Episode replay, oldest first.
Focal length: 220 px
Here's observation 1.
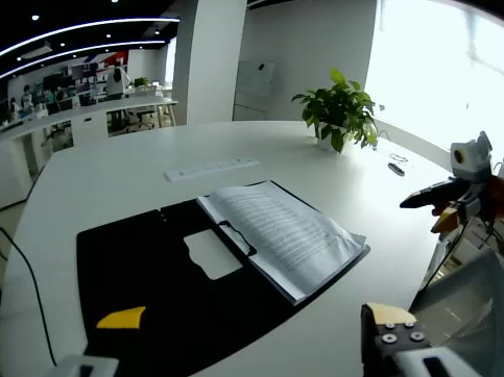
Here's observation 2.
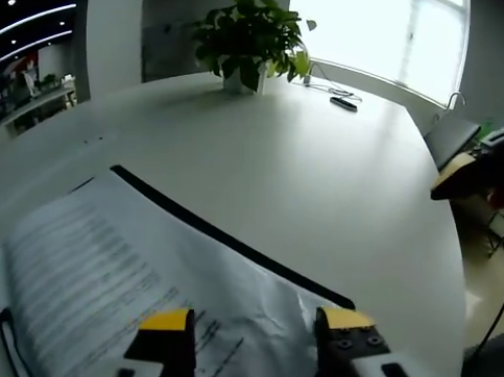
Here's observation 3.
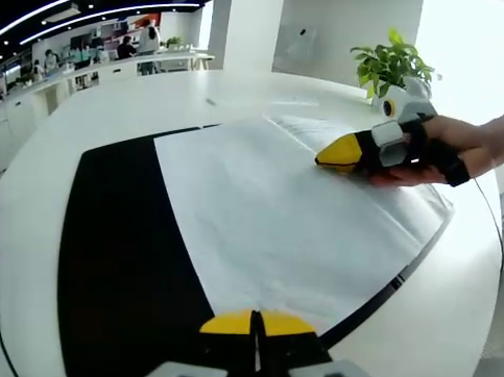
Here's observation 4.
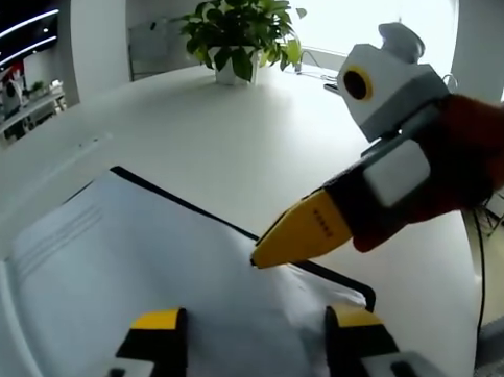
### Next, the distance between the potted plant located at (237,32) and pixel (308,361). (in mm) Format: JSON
{"answer_mm": 660}

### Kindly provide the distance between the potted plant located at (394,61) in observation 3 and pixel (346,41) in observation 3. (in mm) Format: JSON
{"answer_mm": 2248}

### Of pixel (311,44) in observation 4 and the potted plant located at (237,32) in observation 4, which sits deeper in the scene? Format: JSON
{"answer": "pixel (311,44) in observation 4"}

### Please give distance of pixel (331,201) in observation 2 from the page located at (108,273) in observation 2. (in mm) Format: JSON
{"answer_mm": 227}

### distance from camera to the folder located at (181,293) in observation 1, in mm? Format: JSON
{"answer_mm": 266}

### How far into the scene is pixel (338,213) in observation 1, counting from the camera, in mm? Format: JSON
{"answer_mm": 494}

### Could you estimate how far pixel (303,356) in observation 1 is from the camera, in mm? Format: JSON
{"answer_mm": 198}

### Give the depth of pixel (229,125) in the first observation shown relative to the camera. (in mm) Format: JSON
{"answer_mm": 1178}

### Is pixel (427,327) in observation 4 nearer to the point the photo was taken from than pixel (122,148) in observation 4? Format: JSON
{"answer": true}

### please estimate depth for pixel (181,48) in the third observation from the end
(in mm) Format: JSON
{"answer_mm": 2402}

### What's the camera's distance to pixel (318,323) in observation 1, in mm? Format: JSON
{"answer_mm": 242}

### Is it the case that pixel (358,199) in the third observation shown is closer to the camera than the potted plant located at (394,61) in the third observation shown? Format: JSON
{"answer": true}

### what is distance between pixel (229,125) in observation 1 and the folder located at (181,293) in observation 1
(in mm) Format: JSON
{"answer_mm": 1036}

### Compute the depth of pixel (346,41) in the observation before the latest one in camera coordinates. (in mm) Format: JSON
{"answer_mm": 2204}

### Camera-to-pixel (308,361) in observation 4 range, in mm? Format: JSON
{"answer_mm": 87}

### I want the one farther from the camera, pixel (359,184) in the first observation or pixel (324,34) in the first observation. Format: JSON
{"answer": "pixel (324,34) in the first observation"}

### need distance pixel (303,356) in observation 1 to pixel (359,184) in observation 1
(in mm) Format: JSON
{"answer_mm": 594}

